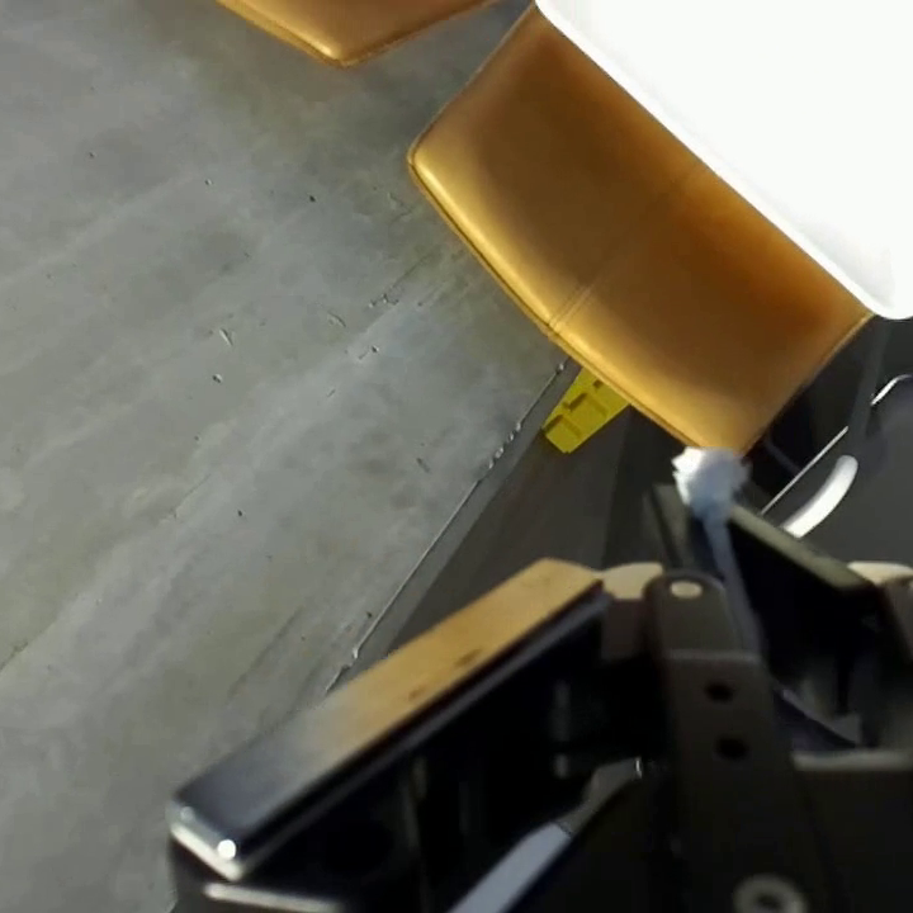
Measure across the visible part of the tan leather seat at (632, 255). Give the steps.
Actual span ≈ 37.1 cm
Edge pixels: (457, 97), (790, 398)
Span in pixels = √((790 − 457)² + (398 − 97)²) = 449 px
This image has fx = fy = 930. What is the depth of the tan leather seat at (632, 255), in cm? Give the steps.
Distance from the camera = focal length × actual span ÷ span in pixels = 930 × 37.1 ÷ 449 = 76.8 cm
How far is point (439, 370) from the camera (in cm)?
77.2
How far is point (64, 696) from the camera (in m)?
0.494
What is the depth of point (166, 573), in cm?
55.7
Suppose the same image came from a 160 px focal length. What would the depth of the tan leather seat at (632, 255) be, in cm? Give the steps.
Distance from the camera = focal length × actual span ÷ span in pixels = 160 × 37.1 ÷ 449 = 13.2 cm
